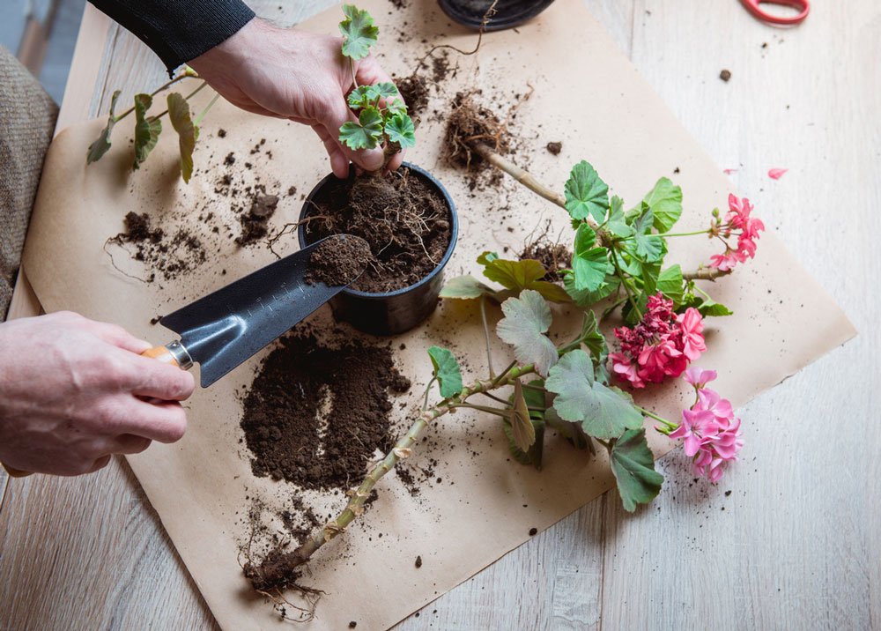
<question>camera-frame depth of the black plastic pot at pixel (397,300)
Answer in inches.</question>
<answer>30.7in</answer>
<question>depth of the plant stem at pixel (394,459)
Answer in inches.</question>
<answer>30.3in</answer>
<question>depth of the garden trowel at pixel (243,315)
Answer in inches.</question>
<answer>29.8in</answer>
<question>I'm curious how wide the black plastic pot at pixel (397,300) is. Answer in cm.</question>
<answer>13.3cm</answer>
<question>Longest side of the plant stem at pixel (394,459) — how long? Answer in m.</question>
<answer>0.231m</answer>
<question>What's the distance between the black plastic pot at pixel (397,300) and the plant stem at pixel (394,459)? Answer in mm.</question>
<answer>122mm</answer>
